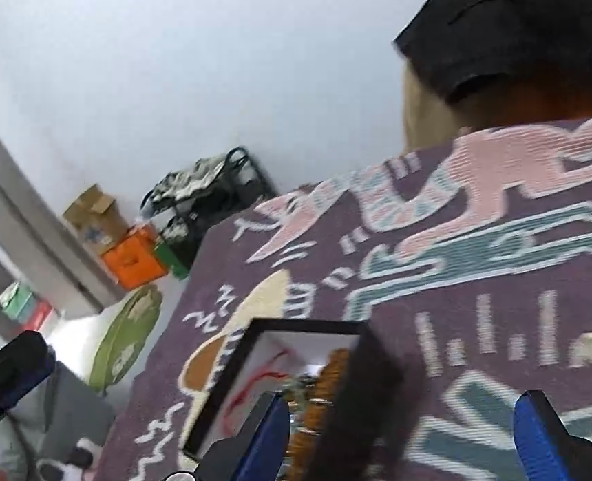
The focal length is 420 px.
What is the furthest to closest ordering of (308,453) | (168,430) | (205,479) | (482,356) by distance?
(168,430) > (482,356) > (308,453) > (205,479)

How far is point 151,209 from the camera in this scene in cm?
206.1

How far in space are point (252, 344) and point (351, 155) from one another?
1.659m

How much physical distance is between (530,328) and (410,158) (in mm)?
257

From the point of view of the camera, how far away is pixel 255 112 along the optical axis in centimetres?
186.0

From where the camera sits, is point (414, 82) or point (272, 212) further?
point (414, 82)

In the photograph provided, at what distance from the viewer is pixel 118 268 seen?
263.1 centimetres

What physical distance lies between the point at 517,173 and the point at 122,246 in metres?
2.512

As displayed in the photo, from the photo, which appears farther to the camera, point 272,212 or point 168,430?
point 272,212

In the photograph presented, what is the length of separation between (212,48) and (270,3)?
33.0 cm

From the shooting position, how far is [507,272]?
11.44 inches

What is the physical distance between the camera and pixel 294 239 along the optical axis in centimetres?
49.4

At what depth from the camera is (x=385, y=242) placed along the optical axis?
402mm

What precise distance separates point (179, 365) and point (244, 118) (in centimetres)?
162.8

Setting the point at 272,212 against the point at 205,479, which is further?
the point at 272,212

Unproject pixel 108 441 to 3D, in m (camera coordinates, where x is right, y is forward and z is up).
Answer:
(-0.205, 0.373, -0.193)

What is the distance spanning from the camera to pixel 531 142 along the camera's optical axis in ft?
1.224

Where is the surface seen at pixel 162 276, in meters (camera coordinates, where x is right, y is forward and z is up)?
(-0.850, 2.590, -0.207)

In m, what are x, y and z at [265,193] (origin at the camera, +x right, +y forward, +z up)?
(-0.152, 2.053, 0.229)

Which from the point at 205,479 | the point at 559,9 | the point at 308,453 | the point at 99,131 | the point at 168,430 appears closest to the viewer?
the point at 205,479

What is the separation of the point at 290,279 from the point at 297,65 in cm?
145.4

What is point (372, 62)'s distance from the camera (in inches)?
62.01

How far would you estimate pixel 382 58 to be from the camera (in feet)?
5.094
